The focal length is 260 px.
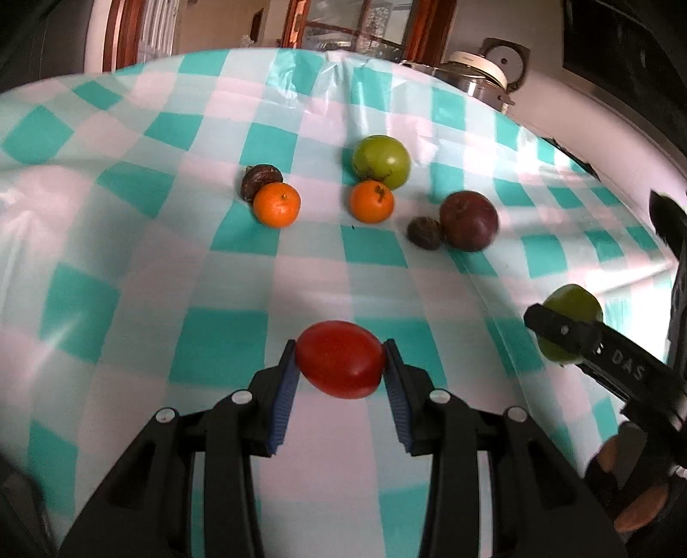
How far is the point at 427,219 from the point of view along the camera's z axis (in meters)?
0.253

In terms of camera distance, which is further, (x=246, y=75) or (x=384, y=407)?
(x=246, y=75)

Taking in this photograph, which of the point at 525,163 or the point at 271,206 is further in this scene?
the point at 525,163

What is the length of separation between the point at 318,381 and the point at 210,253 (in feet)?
0.484

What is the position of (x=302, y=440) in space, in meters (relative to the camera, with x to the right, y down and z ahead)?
(-0.020, 0.080, 0.117)

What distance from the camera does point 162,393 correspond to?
11.3cm

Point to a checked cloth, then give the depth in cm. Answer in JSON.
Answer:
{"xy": [129, 309], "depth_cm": 13.9}

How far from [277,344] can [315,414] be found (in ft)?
0.157

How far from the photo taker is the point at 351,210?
0.271 metres

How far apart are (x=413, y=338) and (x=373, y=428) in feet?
0.234

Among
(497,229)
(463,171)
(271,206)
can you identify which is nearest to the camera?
(271,206)

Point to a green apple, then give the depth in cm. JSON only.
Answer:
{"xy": [381, 161], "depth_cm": 24.2}

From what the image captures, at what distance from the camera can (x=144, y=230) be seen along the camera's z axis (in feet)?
0.484

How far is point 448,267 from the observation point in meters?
0.243

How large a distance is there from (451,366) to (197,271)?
0.195m

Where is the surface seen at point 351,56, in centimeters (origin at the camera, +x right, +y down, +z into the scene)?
(1.1, -27.1, 22.9)

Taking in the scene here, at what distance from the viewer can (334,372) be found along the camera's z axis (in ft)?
0.321

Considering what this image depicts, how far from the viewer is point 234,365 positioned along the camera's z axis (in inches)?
5.41

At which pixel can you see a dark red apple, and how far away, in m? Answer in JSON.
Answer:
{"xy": [469, 221], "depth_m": 0.239}

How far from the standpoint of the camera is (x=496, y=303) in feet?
0.723
